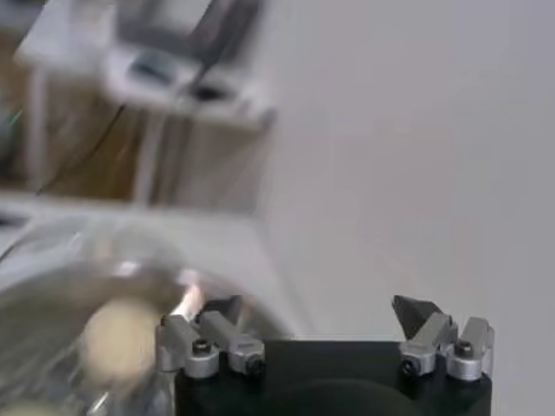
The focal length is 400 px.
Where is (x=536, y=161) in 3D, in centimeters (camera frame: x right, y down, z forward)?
(25.2, -4.5, 37.4)

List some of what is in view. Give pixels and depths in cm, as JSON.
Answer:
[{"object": "blurred baozi", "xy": [119, 340], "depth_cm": 38.0}]

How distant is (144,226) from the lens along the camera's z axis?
736 millimetres

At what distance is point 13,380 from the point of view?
1.087 ft

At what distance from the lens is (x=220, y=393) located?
133mm

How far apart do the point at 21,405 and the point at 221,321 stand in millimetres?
254

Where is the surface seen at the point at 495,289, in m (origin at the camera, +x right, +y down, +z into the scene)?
(0.228, 0.086, 0.404)

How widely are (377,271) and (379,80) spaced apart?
29.7 cm

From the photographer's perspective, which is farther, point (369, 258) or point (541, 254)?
point (369, 258)

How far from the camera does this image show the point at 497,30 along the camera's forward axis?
42.6cm

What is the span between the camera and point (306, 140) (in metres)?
0.840

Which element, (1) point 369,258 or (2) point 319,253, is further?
(2) point 319,253

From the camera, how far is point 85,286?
0.385m

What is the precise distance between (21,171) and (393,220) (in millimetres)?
1317

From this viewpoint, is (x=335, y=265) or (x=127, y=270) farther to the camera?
(x=335, y=265)

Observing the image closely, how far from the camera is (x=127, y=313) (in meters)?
0.399

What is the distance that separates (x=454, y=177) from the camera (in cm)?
46.9

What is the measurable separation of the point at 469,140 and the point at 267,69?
739 millimetres
